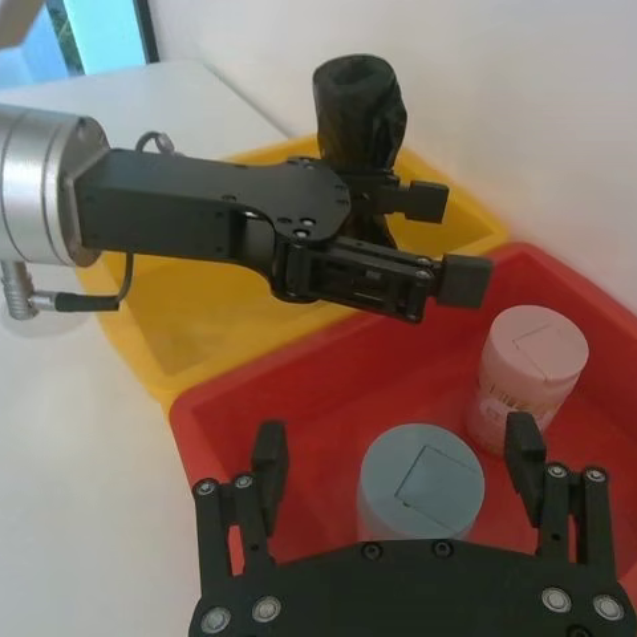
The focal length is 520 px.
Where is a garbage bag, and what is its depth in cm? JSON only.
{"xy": [361, 112], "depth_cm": 27.0}
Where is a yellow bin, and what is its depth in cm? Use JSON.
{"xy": [215, 312], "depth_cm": 36.5}
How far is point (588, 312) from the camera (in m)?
0.309
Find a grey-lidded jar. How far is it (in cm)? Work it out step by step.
Position in the image: (420, 485)
Edge pixels: (360, 481), (485, 481)
Span in pixels = 485 − 360 = 125 px
True span ≈ 4.9 cm
Distance from the camera = focal length × true span ÷ span in pixels = 520 × 4.9 ÷ 125 = 20.4 cm
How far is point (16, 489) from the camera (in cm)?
27.7
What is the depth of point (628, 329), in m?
0.293
